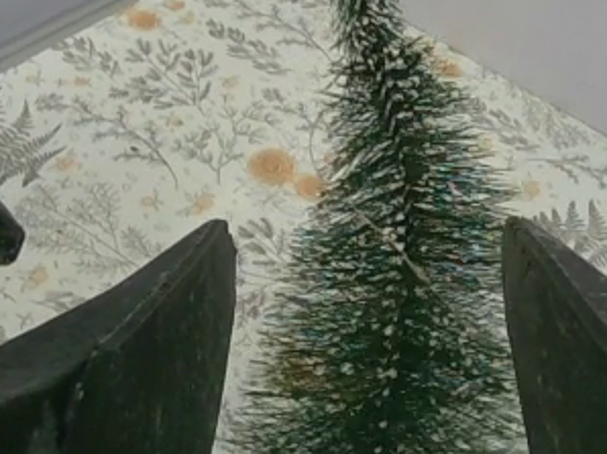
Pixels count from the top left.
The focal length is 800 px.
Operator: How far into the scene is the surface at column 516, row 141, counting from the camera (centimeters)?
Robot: about 70.1 cm
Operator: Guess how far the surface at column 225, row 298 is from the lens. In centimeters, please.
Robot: about 14.6 cm
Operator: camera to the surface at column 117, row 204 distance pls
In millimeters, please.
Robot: about 631 mm
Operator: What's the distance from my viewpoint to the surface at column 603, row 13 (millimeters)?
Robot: about 638 mm
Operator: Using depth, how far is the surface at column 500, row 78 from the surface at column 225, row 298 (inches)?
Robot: about 26.0 in
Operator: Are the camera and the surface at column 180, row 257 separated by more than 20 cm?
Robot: no
